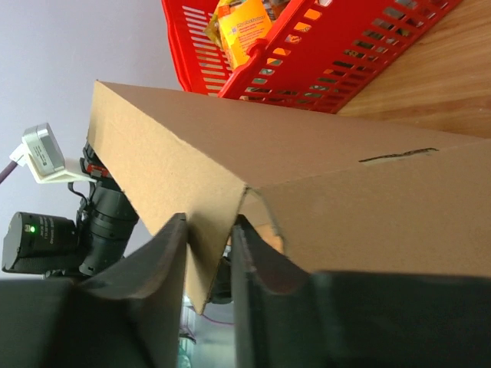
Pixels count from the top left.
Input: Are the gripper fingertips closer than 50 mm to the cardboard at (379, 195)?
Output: no
